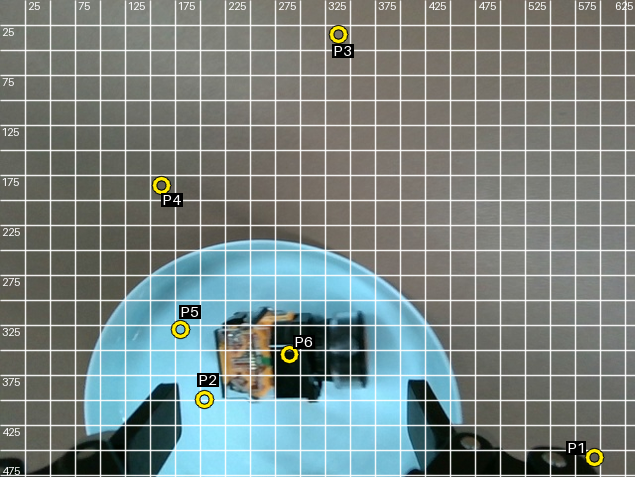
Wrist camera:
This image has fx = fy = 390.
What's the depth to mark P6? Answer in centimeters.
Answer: 16.7
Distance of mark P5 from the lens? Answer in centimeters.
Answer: 19.9
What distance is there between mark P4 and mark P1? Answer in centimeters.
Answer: 26.0
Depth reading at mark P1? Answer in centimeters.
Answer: 19.5
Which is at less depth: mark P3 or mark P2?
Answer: mark P3
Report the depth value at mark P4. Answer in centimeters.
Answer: 19.1
